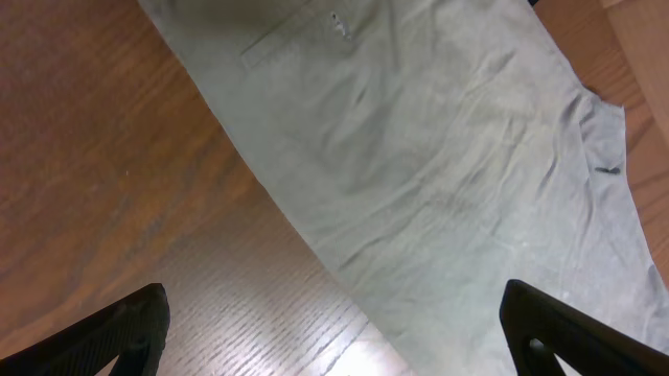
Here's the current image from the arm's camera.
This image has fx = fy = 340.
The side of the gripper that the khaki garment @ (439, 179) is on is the right.
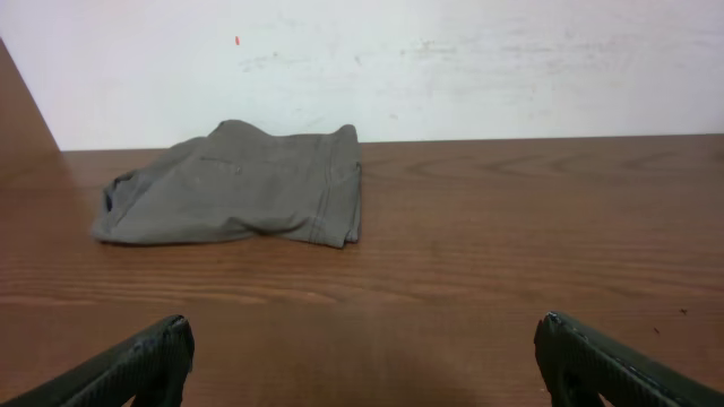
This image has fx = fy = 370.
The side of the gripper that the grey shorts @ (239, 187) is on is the left.
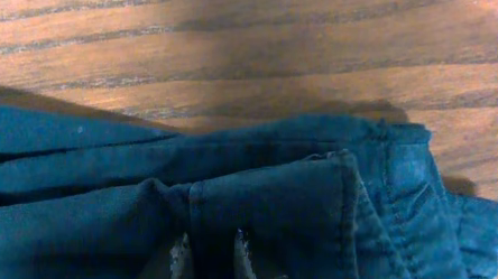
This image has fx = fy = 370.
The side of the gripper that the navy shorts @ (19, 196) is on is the left.
